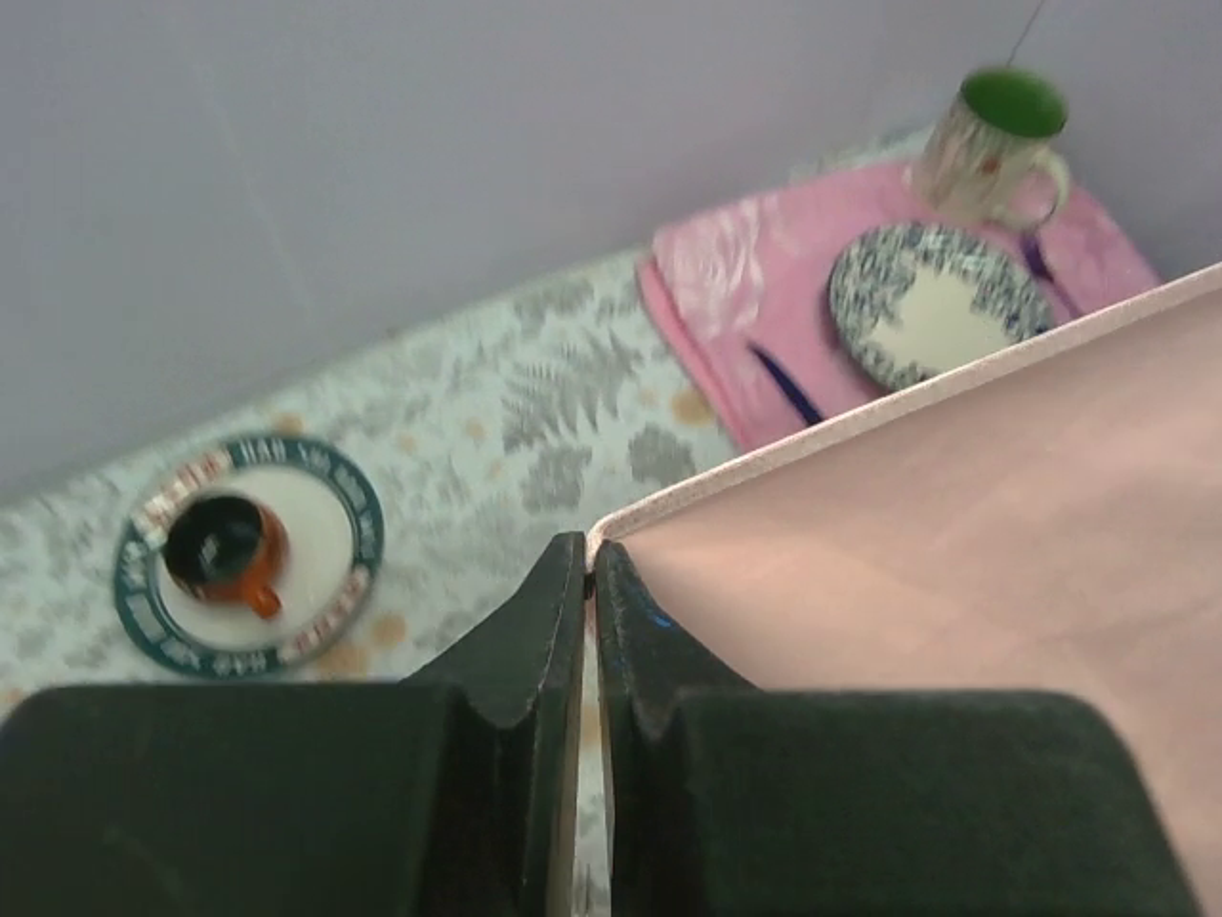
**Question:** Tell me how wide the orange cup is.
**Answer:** 8.2 cm

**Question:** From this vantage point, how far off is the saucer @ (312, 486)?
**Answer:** 60.7 cm

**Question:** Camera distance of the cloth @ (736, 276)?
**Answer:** 71.8 cm

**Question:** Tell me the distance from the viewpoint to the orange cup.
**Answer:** 56.3 cm

